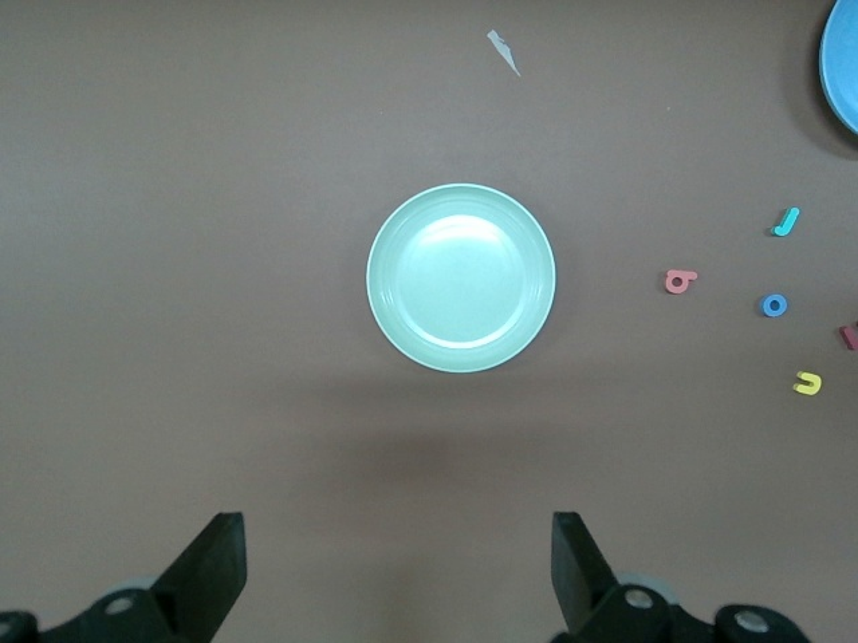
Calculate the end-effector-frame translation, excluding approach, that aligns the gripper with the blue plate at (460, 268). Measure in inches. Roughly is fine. Right 2 inches and up 4 inches
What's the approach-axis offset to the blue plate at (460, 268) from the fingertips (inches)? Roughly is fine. Roughly 16 inches
